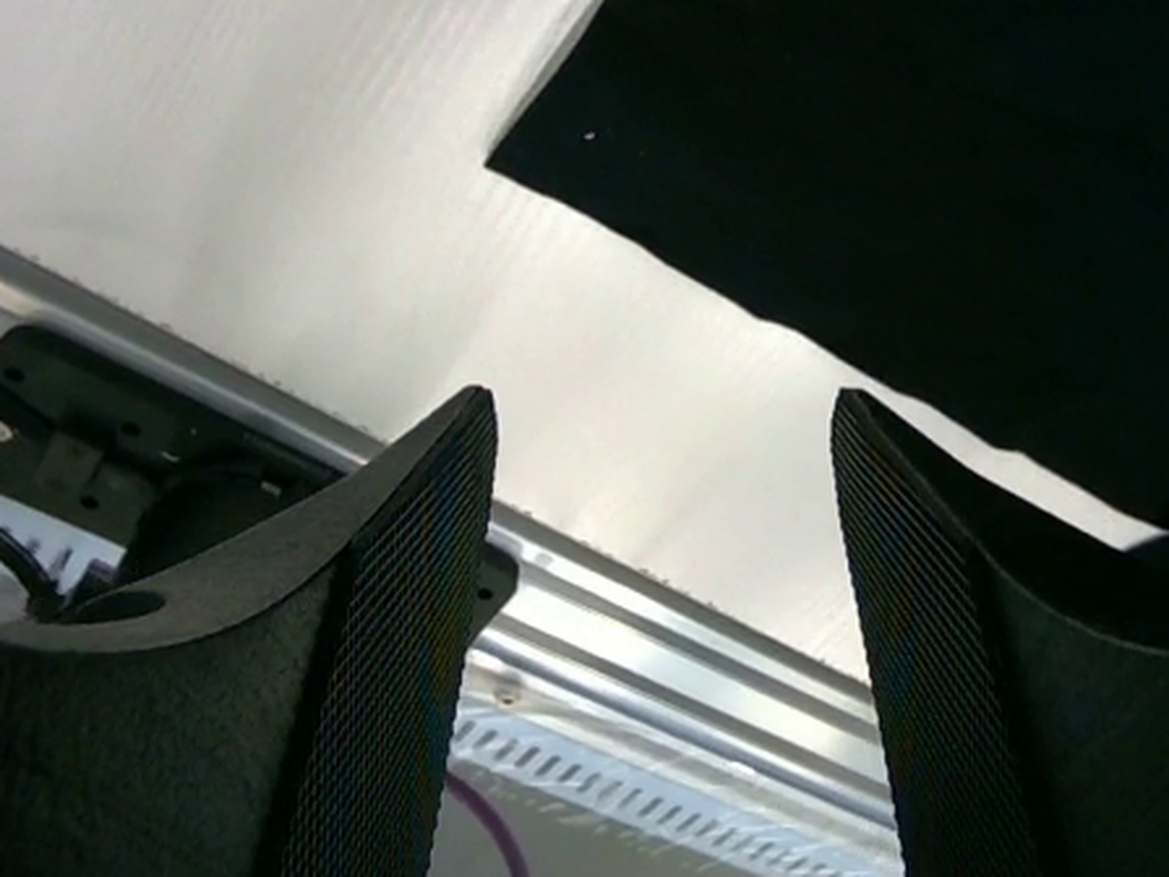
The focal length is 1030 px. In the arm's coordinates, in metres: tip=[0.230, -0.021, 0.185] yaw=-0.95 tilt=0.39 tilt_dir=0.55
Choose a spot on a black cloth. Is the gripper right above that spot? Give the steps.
Black cloth: at (1060, 53)
Going straight down, the gripper lands at: (648, 82)
Offset right in the picture ≈ 0.118 m
Offset up in the picture ≈ 0.009 m
Picture right, in the arm's axes = (cos(yaw), sin(yaw)) = (cos(-0.95), sin(-0.95)) = (0.582, -0.813)
Picture up, in the arm's axes = (-sin(yaw), cos(yaw)) = (0.813, 0.582)
Move = offset right × picture right + offset up × picture up = 0.118 × (0.582, -0.813) + 0.009 × (0.813, 0.582) = (0.076, -0.091) m
Target = tip + move = (0.230, -0.021) + (0.076, -0.091) = (0.306, -0.112) m
Distance to move = √(0.076² + (-0.091)²) = 0.119 m
Lined up (within 0.02 m)? 0.119 ≥ 0.02, so no
